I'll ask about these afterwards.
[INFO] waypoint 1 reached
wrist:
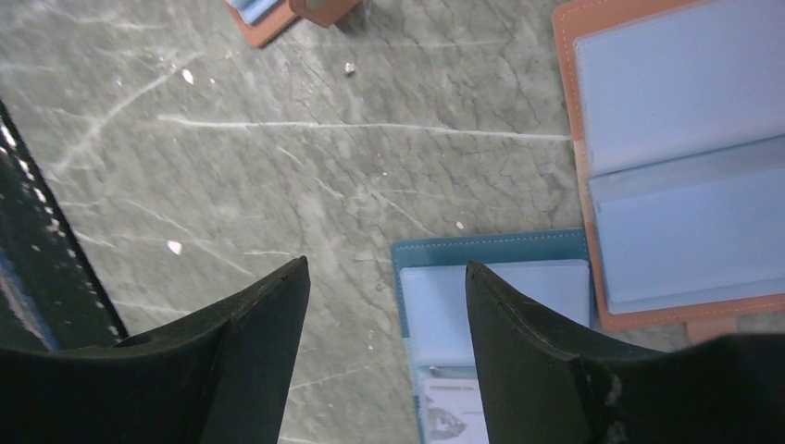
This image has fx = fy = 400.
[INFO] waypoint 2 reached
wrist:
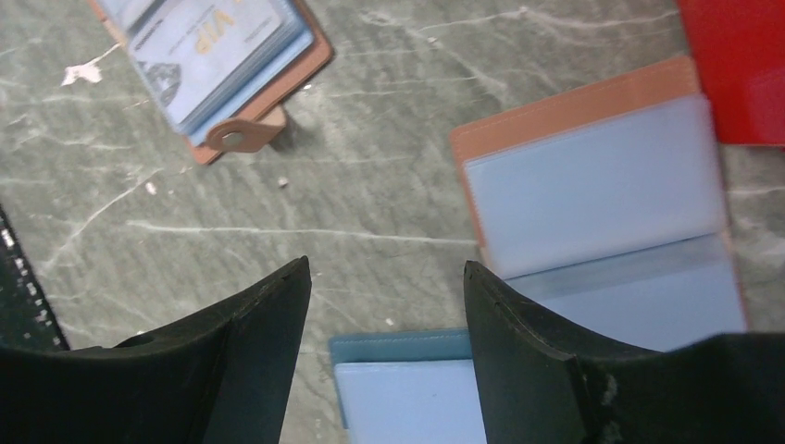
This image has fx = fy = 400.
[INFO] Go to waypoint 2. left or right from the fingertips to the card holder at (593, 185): right
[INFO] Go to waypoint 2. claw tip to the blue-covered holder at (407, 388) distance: 99 mm
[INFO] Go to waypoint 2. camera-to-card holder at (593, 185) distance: 170 mm
